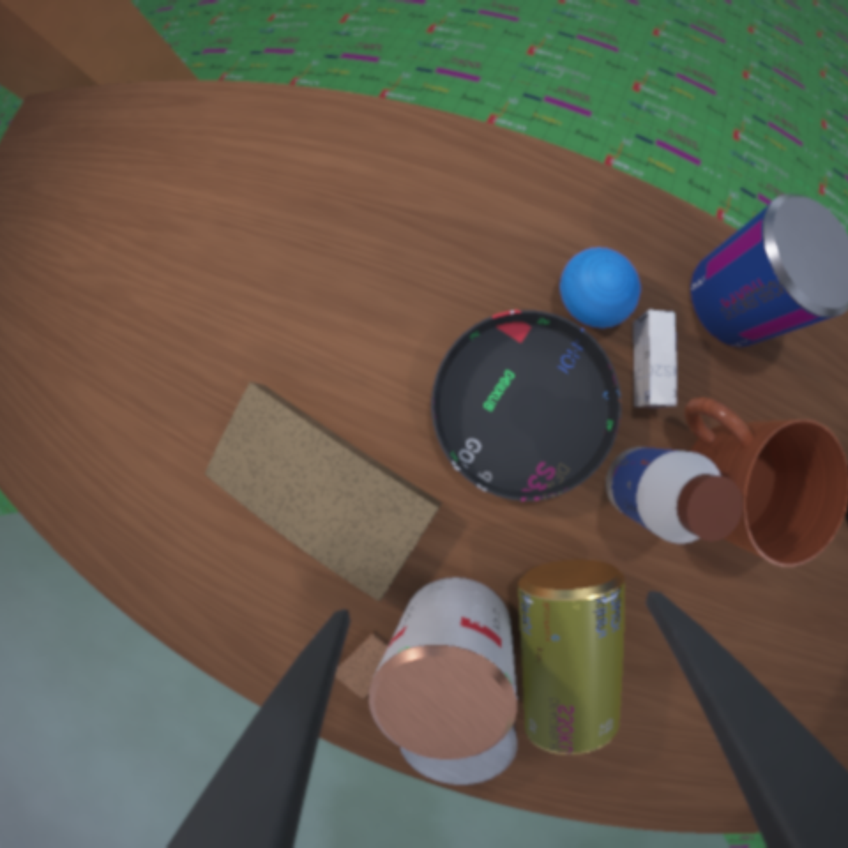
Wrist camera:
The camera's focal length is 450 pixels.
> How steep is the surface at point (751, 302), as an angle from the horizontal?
90°
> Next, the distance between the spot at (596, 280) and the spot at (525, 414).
97 mm
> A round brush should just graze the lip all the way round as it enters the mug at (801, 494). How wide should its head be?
81 mm
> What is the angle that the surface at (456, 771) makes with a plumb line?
90°
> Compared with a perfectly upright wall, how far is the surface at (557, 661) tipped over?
65°
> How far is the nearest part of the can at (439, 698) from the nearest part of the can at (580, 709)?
6 mm
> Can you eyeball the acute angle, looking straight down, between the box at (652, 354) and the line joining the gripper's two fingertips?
86°
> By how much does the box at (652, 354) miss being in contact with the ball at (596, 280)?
8 mm
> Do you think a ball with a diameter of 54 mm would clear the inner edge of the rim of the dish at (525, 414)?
yes
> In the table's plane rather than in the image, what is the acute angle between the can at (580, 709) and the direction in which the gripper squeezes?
88°
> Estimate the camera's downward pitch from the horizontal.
81°
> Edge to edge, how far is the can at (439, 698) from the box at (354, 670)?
9 mm
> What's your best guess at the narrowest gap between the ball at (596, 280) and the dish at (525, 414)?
4 mm
